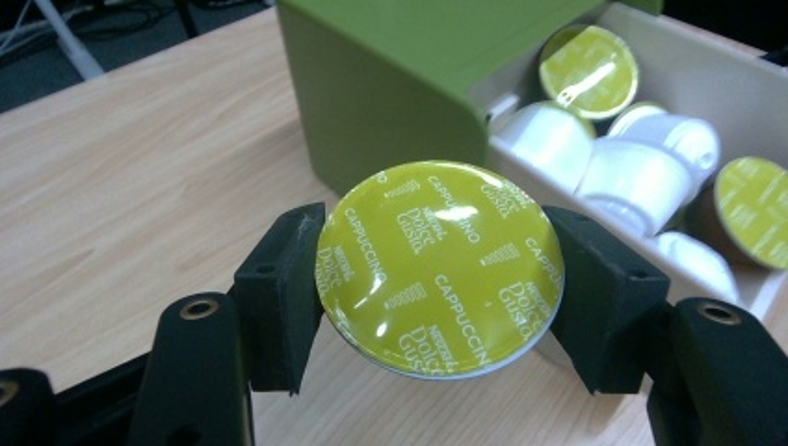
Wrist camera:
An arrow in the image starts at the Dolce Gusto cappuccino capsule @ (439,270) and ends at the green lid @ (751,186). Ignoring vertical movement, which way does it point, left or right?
right
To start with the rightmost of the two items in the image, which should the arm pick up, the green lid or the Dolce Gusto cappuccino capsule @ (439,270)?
the green lid
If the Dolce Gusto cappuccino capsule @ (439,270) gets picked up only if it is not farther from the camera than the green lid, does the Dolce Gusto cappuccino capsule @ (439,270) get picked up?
yes
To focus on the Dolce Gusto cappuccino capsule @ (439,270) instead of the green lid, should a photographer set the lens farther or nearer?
nearer
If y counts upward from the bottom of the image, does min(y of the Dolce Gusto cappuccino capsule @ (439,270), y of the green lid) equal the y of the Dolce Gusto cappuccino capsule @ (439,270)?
yes
